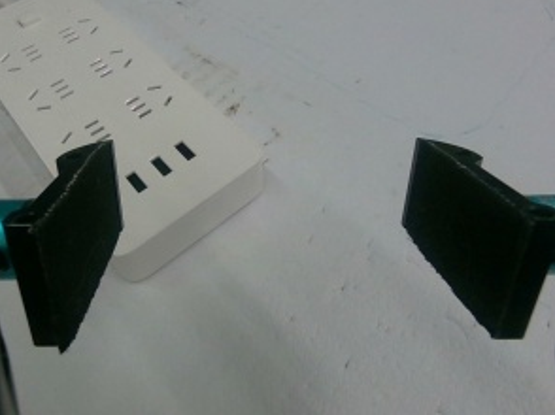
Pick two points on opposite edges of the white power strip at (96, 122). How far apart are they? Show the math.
Physical size ~ 8.3 cm
Opposite edges: (43, 159), (171, 72)
Size in the image = sqrt((171 - 43)**2 + (159 - 72)**2) = 155 px
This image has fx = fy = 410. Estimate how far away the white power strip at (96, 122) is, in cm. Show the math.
Distance = focal length * physical size / size in the image = 410 * 8.3 / 155 = 22.0 cm
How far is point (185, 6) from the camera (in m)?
0.32
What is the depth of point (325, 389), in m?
0.17
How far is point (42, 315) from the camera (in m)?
0.08
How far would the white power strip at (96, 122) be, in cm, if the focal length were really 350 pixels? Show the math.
Distance = focal length * physical size / size in the image = 350 * 8.3 / 155 = 18.7 cm
